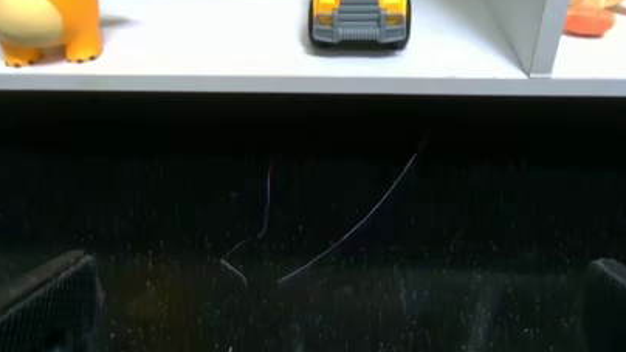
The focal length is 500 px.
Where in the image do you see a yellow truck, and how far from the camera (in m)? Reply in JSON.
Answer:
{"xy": [360, 2], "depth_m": 0.287}

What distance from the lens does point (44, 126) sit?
1.431ft

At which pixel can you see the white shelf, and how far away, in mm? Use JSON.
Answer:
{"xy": [211, 51], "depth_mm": 315}

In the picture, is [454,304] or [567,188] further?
[567,188]

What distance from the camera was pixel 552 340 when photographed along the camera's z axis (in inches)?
10.33

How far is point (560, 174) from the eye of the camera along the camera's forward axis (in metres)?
0.365

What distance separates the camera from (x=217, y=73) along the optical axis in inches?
11.41

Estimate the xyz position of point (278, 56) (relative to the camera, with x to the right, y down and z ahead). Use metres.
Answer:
(-0.022, -0.074, 0.305)

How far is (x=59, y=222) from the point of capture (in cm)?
33.8

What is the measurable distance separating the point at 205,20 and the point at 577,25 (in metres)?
0.257

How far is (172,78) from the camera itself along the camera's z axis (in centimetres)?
29.3

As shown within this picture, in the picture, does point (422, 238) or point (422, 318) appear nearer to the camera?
point (422, 318)

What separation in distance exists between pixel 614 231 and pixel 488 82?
130 mm

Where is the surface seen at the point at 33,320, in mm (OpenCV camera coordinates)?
(-45, 23, 81)

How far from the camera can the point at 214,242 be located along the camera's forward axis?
1.050 ft

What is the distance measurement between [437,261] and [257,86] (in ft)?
0.488

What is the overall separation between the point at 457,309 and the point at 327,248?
0.083 metres

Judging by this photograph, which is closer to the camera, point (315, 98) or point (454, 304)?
point (454, 304)

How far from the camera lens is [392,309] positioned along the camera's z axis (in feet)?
0.913
